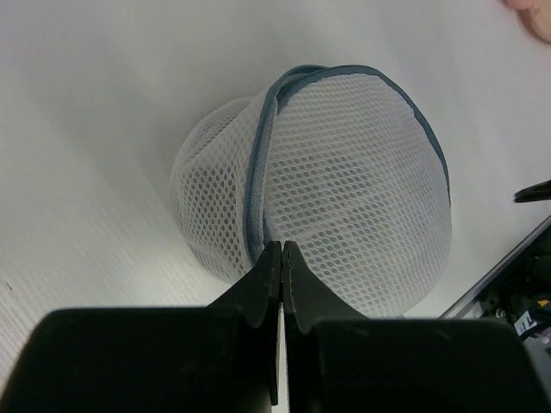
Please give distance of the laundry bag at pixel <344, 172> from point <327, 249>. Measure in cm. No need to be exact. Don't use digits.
four centimetres
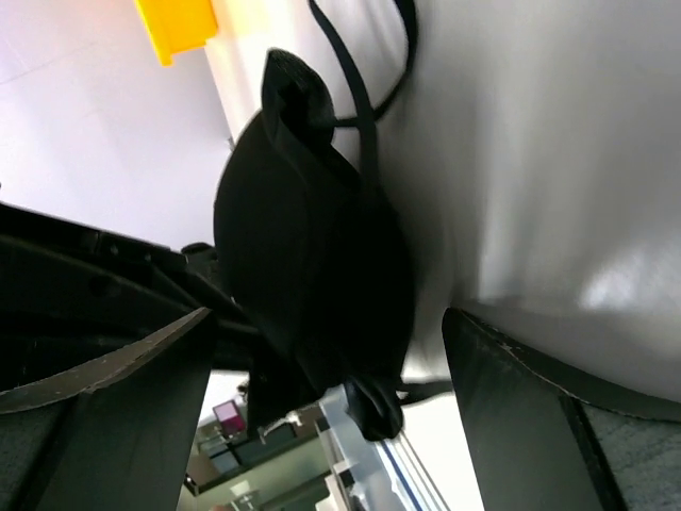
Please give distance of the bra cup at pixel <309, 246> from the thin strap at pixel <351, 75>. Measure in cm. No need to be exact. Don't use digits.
six centimetres
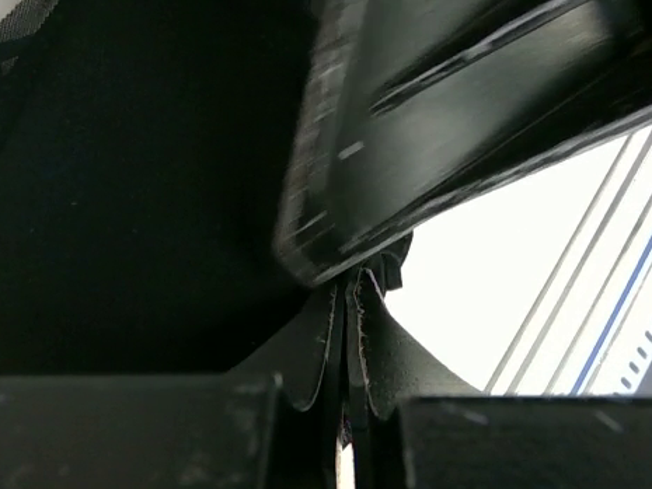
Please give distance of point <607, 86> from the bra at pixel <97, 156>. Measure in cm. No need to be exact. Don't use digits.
thirteen centimetres
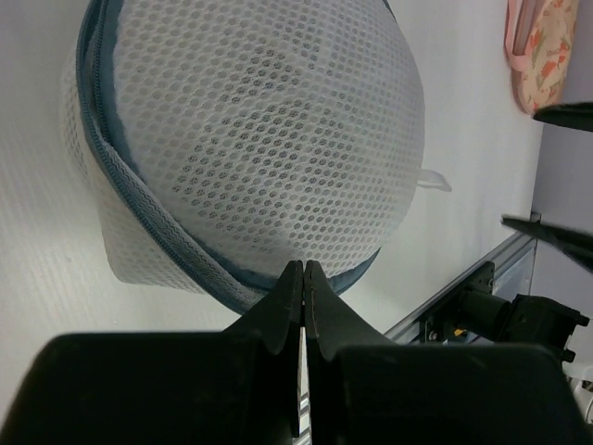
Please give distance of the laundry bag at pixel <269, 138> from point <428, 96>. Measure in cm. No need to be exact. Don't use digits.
thirty centimetres
